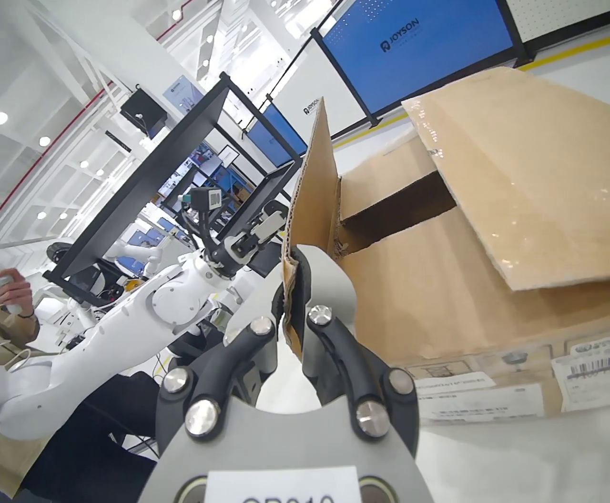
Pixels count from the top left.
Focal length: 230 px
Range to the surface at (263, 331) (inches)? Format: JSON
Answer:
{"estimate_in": 3.1}
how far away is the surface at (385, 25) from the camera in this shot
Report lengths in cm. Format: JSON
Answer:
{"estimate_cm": 174.6}
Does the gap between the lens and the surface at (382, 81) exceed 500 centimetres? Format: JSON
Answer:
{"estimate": false}
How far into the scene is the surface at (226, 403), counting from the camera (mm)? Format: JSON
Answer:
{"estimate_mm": 62}
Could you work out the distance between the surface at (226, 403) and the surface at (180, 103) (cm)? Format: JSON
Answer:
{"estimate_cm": 459.4}
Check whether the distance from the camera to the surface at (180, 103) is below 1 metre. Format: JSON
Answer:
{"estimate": false}
